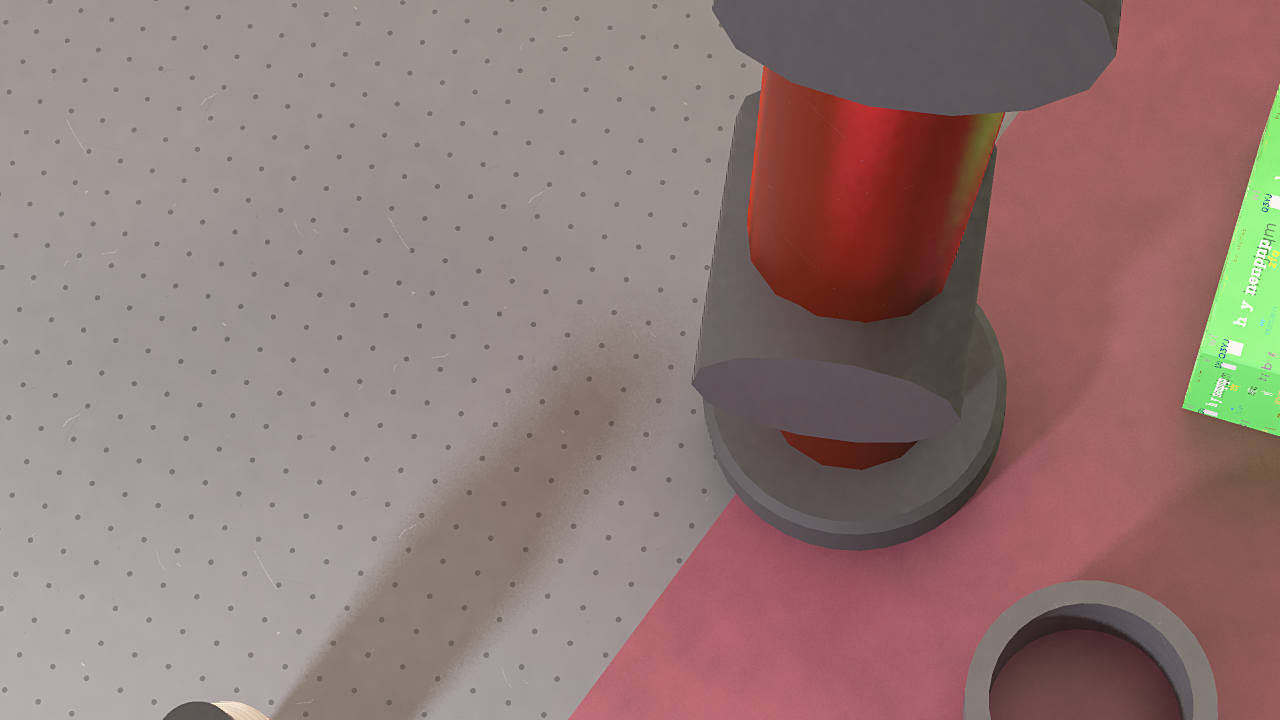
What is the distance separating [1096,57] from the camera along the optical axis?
58.9 centimetres

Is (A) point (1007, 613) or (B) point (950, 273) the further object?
(A) point (1007, 613)

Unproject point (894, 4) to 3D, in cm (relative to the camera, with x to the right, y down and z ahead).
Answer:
(5.7, -8.0, 58.0)

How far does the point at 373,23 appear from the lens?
1.140m

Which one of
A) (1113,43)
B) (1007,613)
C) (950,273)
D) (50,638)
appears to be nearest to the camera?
(1113,43)

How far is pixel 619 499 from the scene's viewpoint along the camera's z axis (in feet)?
3.484

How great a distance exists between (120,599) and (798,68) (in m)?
0.541

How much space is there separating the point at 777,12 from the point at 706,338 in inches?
11.36

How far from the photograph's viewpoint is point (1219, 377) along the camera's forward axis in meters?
1.000

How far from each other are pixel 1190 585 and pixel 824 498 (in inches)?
5.94

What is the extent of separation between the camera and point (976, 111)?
629mm

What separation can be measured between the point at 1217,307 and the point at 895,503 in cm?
14.5

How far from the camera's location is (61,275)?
1117 mm

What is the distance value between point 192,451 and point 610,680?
20.4 cm

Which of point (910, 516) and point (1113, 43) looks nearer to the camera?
point (1113, 43)

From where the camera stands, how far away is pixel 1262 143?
1.016m

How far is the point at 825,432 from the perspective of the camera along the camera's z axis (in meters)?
0.921

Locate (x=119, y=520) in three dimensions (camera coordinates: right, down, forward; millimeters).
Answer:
(-218, 67, 1080)

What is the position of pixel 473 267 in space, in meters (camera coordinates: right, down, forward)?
(-0.071, -0.039, 1.100)

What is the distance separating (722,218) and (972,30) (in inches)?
12.38

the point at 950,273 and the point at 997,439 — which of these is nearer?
the point at 950,273

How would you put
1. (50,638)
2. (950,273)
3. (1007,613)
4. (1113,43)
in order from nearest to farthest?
(1113,43), (950,273), (1007,613), (50,638)

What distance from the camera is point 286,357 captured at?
1.096m
